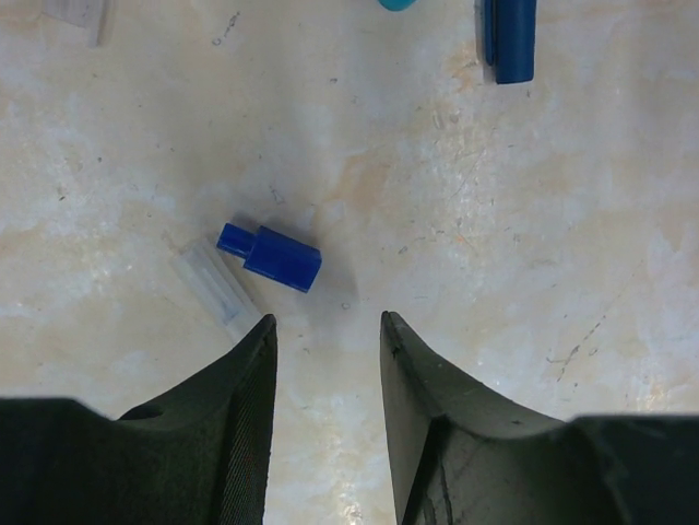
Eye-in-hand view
distance from camera to point [95, 369] (cm): 17
depth of point [441, 424] (cm): 7
depth reading for point [691, 153] (cm): 17
